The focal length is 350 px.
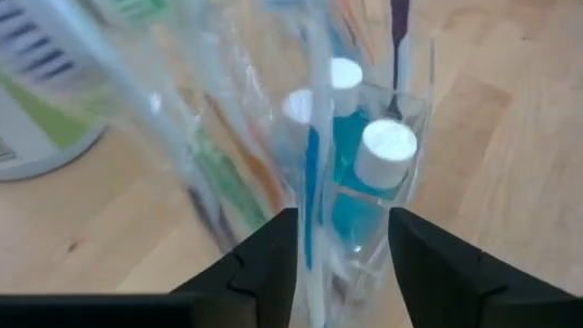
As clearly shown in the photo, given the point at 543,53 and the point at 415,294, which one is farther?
the point at 543,53

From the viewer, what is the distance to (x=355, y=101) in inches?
6.70

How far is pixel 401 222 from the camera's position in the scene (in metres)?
0.093

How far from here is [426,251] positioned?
77 millimetres

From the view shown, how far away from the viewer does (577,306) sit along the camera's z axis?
0.039 m

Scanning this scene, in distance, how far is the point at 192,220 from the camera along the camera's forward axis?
222 millimetres

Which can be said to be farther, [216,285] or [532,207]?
[532,207]

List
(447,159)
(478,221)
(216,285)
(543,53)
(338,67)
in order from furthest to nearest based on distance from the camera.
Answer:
1. (543,53)
2. (447,159)
3. (478,221)
4. (338,67)
5. (216,285)

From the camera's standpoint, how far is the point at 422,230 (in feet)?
0.281

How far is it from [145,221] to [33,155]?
0.081m

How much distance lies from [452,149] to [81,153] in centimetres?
26.4

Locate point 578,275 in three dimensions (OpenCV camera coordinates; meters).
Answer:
(0.173, 0.067, 0.202)

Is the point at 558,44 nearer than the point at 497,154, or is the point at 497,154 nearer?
the point at 497,154

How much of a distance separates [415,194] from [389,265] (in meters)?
0.055

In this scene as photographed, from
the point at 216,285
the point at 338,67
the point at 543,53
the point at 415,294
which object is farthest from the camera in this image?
the point at 543,53

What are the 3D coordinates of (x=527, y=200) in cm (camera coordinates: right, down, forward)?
(16.2, 2.5, 23.1)

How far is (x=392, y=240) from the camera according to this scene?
0.101 m

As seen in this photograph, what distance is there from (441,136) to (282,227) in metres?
0.212

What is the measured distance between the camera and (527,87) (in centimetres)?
29.6

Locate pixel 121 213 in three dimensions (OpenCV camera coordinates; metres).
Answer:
(-0.105, 0.031, 0.224)

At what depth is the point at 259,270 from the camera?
6.7cm

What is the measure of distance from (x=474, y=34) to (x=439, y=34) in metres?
0.036

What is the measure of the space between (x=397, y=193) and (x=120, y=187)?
6.98 inches
